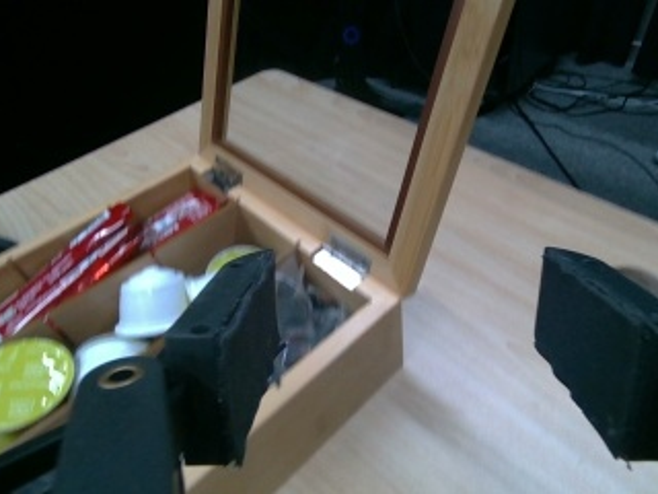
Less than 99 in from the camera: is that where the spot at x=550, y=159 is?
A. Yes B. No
A
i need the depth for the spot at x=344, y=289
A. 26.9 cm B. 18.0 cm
A
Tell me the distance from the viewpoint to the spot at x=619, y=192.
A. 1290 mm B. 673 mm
A
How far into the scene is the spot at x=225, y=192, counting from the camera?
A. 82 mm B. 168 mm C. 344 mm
C
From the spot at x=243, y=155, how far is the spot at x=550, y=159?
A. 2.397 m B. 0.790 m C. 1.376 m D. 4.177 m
C
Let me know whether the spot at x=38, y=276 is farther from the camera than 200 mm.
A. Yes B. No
A
